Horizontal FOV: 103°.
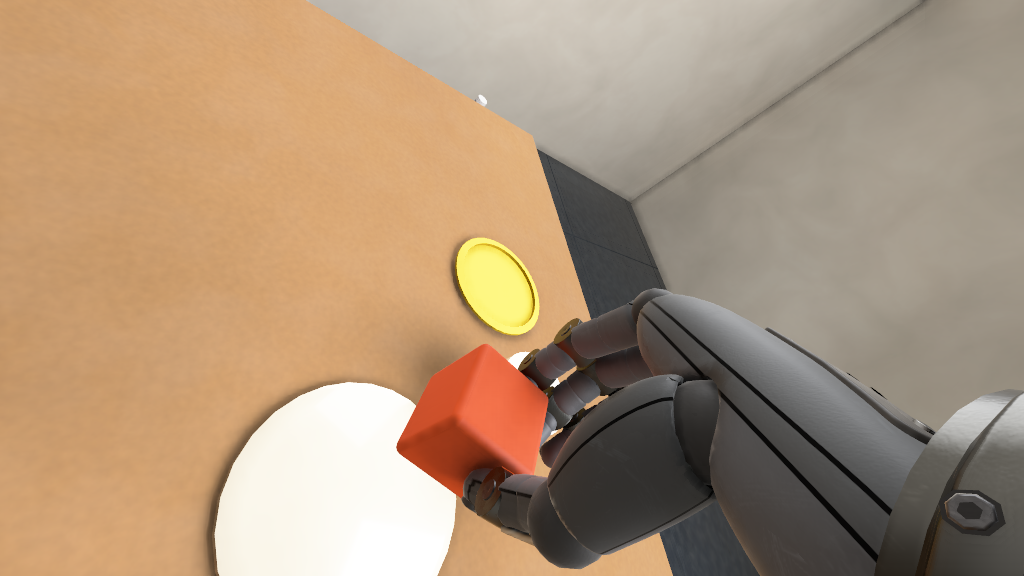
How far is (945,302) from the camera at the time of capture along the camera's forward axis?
1.869 metres

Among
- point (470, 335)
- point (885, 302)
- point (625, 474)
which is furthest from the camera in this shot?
point (885, 302)

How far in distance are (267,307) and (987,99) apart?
9.731ft

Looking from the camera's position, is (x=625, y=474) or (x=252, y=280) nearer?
(x=625, y=474)

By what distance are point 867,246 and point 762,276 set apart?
492 millimetres

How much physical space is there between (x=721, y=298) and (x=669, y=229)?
0.612m

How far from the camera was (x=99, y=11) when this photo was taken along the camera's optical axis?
11.58 inches

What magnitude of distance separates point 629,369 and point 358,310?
0.813 feet

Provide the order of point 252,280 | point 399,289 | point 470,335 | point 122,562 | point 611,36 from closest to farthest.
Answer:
1. point 122,562
2. point 252,280
3. point 399,289
4. point 470,335
5. point 611,36

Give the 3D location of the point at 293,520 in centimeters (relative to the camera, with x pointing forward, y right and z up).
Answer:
(22.8, -12.2, -12.9)

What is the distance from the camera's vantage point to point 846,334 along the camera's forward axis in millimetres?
2104

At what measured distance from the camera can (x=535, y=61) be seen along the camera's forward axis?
1.925 m

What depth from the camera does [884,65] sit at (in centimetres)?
216.3

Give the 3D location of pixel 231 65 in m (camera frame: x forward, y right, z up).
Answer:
(0.351, -0.240, 0.191)

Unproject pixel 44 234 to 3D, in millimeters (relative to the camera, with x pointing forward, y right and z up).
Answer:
(219, -250, 29)

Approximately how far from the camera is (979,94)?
189.4 cm

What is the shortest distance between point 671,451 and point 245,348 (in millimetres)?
272

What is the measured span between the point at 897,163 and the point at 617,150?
55.29 inches

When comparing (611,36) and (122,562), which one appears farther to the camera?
(611,36)

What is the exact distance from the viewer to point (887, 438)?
54 millimetres

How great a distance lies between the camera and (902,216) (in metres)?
2.020

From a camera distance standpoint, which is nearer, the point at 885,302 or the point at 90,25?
the point at 90,25

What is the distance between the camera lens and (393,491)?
0.890ft
